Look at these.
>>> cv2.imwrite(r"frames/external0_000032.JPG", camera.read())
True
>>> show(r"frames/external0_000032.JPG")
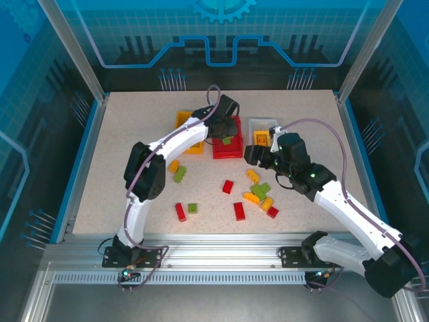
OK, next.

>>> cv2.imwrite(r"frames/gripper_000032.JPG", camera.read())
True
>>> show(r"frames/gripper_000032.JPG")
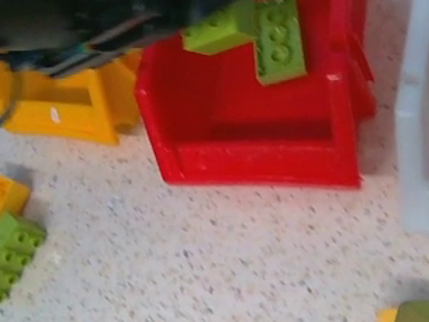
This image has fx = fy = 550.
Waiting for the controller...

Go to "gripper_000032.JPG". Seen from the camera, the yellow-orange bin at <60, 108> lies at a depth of 388 mm.
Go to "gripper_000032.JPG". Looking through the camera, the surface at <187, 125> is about 350 mm away.
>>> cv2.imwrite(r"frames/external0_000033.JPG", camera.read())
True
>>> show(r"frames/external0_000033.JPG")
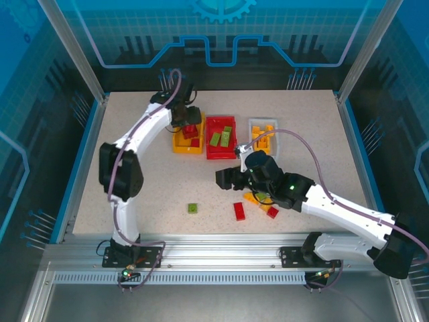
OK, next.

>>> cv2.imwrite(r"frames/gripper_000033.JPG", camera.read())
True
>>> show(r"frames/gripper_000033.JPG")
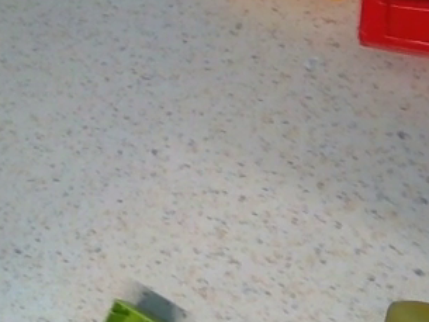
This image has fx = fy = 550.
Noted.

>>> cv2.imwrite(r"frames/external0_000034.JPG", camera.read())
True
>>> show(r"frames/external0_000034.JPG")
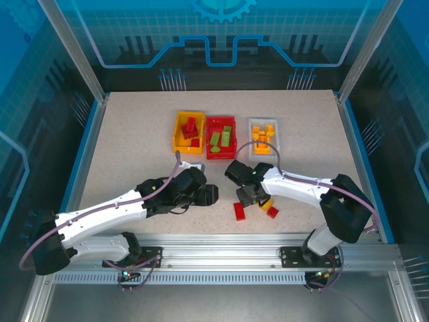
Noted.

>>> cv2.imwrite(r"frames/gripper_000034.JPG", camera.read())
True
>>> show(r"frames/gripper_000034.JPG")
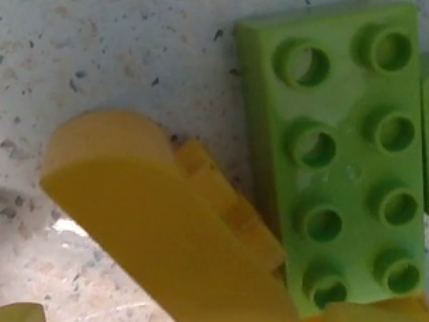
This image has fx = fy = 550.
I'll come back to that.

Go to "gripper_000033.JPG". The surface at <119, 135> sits 388 mm from the camera.
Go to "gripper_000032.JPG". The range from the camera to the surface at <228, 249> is 342 mm.
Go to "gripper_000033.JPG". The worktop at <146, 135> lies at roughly 379 mm from the camera.
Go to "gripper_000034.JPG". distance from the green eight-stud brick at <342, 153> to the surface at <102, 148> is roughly 48 mm
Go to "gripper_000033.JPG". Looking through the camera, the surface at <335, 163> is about 320 mm away.
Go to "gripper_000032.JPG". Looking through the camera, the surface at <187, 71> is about 350 mm away.
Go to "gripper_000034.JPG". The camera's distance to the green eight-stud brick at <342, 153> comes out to 111 mm.
